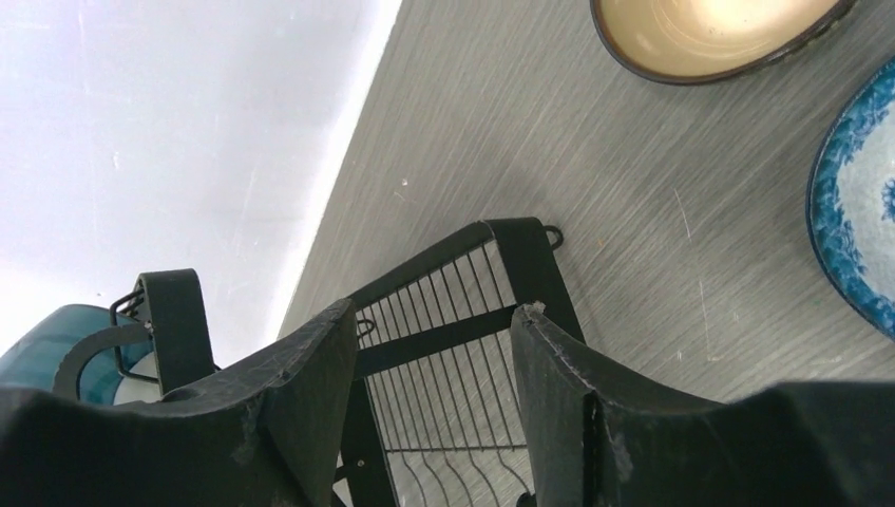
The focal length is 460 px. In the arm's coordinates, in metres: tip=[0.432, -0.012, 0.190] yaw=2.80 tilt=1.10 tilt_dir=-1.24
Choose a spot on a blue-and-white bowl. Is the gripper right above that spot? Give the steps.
Blue-and-white bowl: at (850, 203)
Where the gripper would land: (670, 270)
Gap right in the picture ≈ 0.082 m
Gap up in the picture ≈ 0.036 m
Picture right, in the arm's axes = (cos(yaw), sin(yaw)) = (cos(2.80), sin(2.80)) = (-0.942, 0.335)
Picture up, in the arm's axes = (-sin(yaw), cos(yaw)) = (-0.335, -0.942)
Move = gap right · picture right + gap up · picture up = 0.082 · (-0.942, 0.335) + 0.036 · (-0.335, -0.942) = (-0.089, -0.006) m
Target = tip + move = (0.432, -0.012) + (-0.089, -0.006) = (0.343, -0.018) m
Distance to move = √((-0.089)² + (-0.006)²) = 0.089 m
Lined up (within 0.02 m)? 0.089 ≥ 0.02, so no
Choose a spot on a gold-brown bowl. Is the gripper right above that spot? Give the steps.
Gold-brown bowl: at (682, 41)
Where the gripper would land: (670, 270)
Gap right in the picture ≈ 0.016 m
Gap up in the picture ≈ 0.112 m
Picture right, in the arm's axes = (cos(yaw), sin(yaw)) = (cos(2.80), sin(2.80)) = (-0.942, 0.335)
Picture up, in the arm's axes = (-sin(yaw), cos(yaw)) = (-0.335, -0.942)
Move = gap right · picture right + gap up · picture up = 0.016 · (-0.942, 0.335) + 0.112 · (-0.335, -0.942) = (-0.053, -0.100) m
Target = tip + move = (0.432, -0.012) + (-0.053, -0.100) = (0.379, -0.112) m
Distance to move = √((-0.053)² + (-0.100)²) = 0.113 m
Lined up (within 0.02 m)? 0.113 ≥ 0.02, so no
